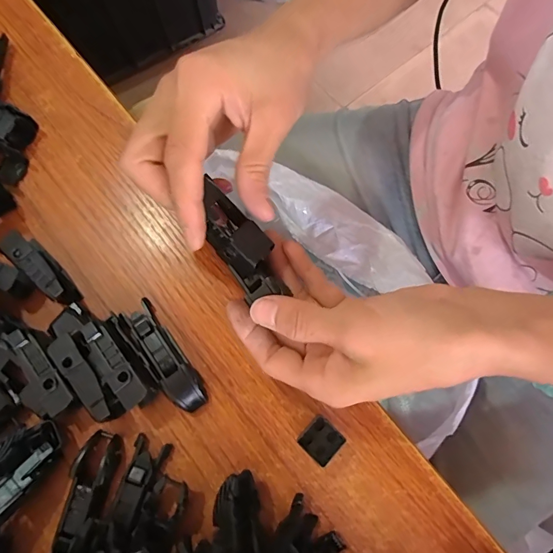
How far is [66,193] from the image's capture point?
279mm

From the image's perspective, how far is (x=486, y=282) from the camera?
32.8 centimetres

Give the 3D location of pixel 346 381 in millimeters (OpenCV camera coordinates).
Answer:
(32, 48, 188)

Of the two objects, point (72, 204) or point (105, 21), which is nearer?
point (72, 204)

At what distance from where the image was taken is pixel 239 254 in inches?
8.20

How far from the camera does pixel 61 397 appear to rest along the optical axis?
0.726 feet

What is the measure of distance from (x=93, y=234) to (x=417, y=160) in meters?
0.296

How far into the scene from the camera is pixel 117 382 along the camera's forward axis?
0.717 ft

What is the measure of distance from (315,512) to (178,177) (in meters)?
0.191

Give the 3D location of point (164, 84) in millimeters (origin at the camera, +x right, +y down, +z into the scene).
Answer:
(-54, -93, 197)

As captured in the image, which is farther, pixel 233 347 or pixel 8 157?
pixel 8 157

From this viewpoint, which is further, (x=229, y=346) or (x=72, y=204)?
(x=72, y=204)

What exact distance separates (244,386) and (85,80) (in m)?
0.248

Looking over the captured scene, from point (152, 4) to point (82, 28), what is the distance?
0.543 feet

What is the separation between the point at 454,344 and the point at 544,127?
15.1 centimetres

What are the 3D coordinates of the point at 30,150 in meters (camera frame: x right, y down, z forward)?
(-0.173, -0.088, 0.287)

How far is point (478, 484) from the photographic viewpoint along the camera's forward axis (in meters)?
0.340

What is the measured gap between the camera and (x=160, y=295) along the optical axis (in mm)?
258

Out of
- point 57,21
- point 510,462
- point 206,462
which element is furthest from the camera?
point 57,21

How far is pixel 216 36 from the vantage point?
107.8 cm

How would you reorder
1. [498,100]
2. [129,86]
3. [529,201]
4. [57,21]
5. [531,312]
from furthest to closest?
[129,86], [57,21], [498,100], [529,201], [531,312]

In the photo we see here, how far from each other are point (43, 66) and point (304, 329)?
282 millimetres

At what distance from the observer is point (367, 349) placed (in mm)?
177
